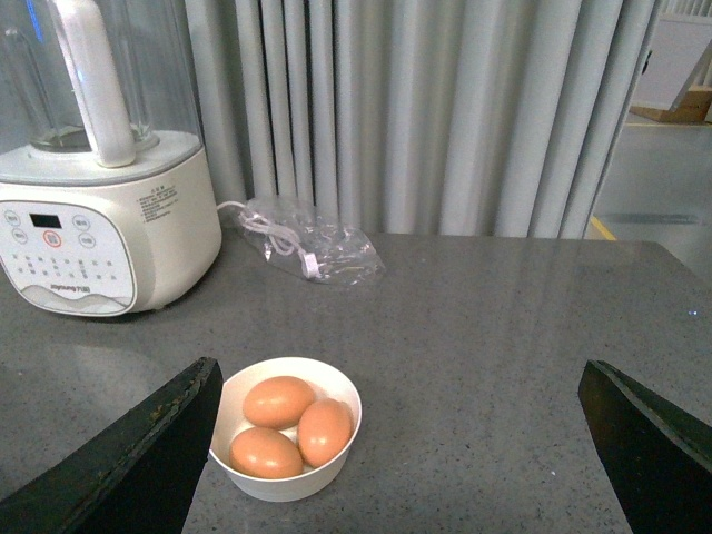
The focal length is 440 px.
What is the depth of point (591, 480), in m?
0.337
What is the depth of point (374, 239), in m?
0.704
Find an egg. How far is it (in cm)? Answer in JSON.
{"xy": [325, 431], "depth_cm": 32.9}
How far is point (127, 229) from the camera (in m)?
0.442
